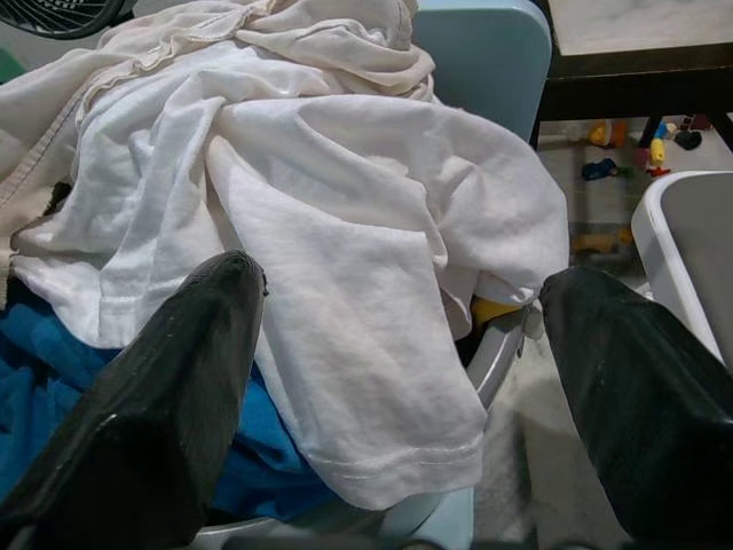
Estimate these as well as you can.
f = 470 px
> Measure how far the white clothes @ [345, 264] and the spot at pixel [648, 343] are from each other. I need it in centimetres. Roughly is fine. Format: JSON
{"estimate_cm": 9}
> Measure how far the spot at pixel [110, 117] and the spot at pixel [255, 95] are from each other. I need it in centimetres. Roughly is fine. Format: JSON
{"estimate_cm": 5}
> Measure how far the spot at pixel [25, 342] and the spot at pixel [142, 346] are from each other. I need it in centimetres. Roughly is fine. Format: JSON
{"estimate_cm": 15}
